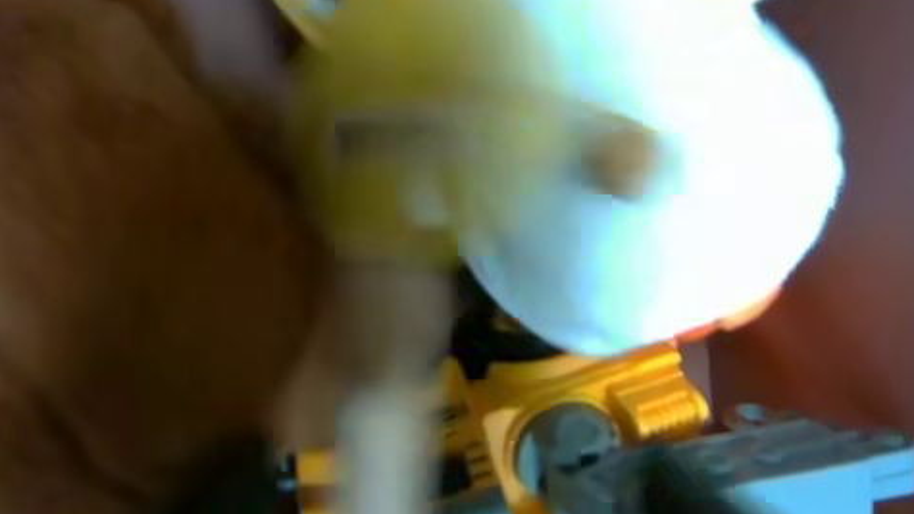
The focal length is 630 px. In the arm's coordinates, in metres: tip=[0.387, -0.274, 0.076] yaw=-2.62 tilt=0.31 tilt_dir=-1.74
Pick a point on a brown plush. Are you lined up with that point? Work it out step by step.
Brown plush: at (35, 272)
Going straight down, the gripper lands at: (437, 400)
Offset right in the image ≈ -0.056 m
Offset up in the image ≈ 0.031 m
Image right, in the arm's axes = (cos(yaw), sin(yaw)) = (cos(-2.62), sin(-2.62)) = (-0.867, -0.498)
Image up, in the arm's axes = (-sin(yaw), cos(yaw)) = (0.498, -0.867)
Move = offset right × image right + offset up × image up = -0.056 × (-0.867, -0.498) + 0.031 × (0.498, -0.867) = (0.064, 0.001) m
Target = tip + move = (0.387, -0.274) + (0.064, 0.001) = (0.451, -0.273) m
Length of the move = √(0.064² + 0.001²) = 0.064 m
Lined up (within 0.02 m)? 0.064 ≥ 0.02, so no
